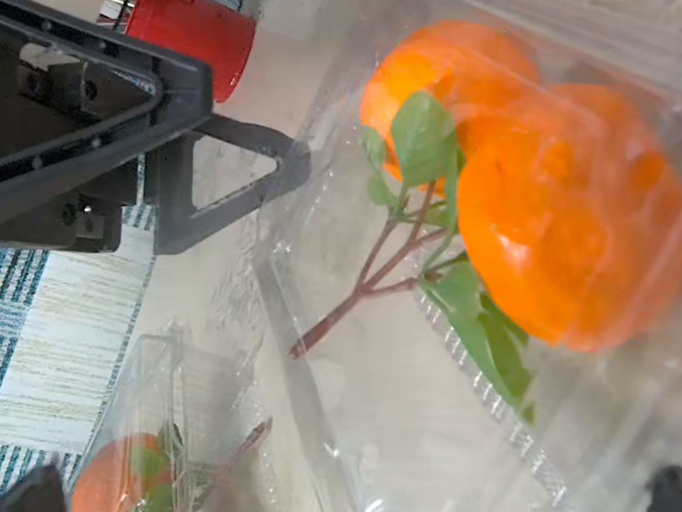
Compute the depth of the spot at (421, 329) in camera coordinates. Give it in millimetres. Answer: about 259 millimetres
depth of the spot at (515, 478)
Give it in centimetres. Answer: about 20.5 centimetres
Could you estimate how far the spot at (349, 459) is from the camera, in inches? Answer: about 11.1 inches
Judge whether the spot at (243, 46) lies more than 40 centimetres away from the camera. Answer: yes
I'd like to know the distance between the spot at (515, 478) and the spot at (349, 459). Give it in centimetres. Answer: about 9.4 centimetres
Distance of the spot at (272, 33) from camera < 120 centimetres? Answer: yes
